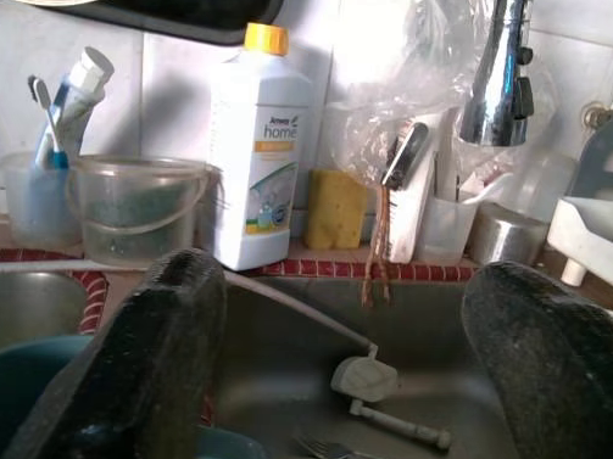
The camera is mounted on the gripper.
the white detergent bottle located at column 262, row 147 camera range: 45.1cm.
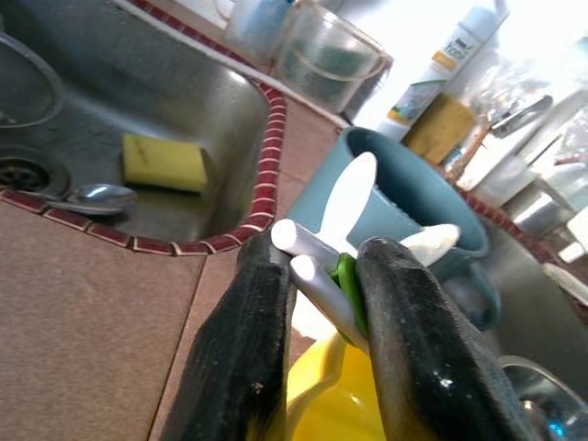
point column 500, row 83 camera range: 46.9cm.
